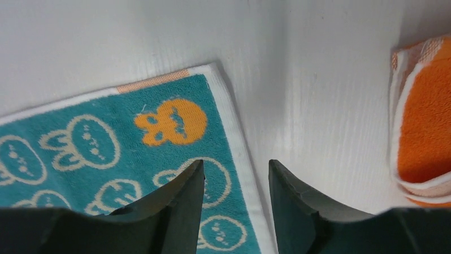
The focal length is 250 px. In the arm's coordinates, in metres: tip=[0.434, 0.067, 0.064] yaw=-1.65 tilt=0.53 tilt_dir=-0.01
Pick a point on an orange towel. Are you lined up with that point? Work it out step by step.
Orange towel: at (434, 84)
Spot straight below the gripper: (239, 134)
Error right in the image ≈ 0.135 m
Error up in the image ≈ 0.043 m
Image right, in the arm's axes = (cos(yaw), sin(yaw)) = (cos(-1.65), sin(-1.65)) = (-0.079, -0.997)
Image up, in the arm's axes = (-sin(yaw), cos(yaw)) = (0.997, -0.079)
Move = error right * image right + error up * image up = 0.135 * (-0.079, -0.997) + 0.043 * (0.997, -0.079) = (0.032, -0.138) m
Target = tip + move = (0.434, 0.067) + (0.032, -0.138) = (0.466, -0.071) m
Distance to move = sqrt(0.032^2 + (-0.138)^2) = 0.142 m
Lined up (within 0.02 m)? 0.142 >= 0.02, so no
